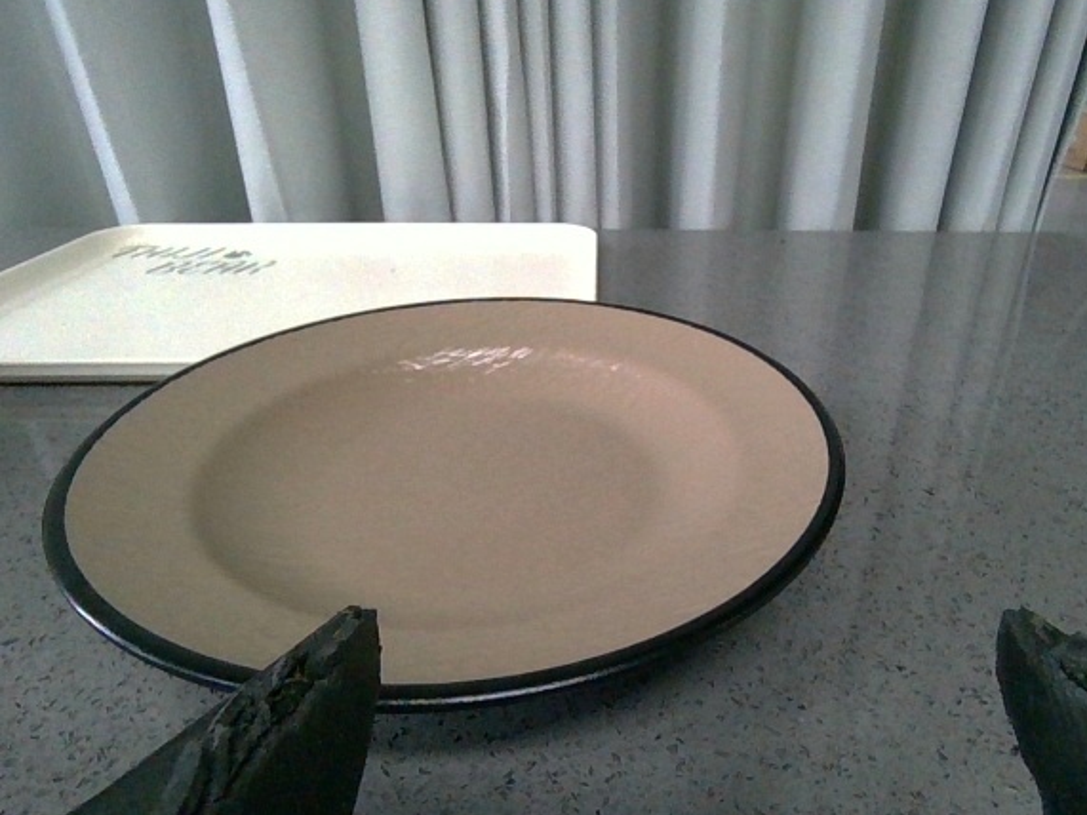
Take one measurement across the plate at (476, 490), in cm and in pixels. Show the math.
Actual size ≈ 20.6 cm
Opposite edges: (44, 544), (843, 464)
Apparent size = √((843 - 44)² + (544 - 464)²) = 803 px
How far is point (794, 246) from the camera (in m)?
0.621
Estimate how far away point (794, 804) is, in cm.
17.5
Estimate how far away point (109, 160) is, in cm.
61.7
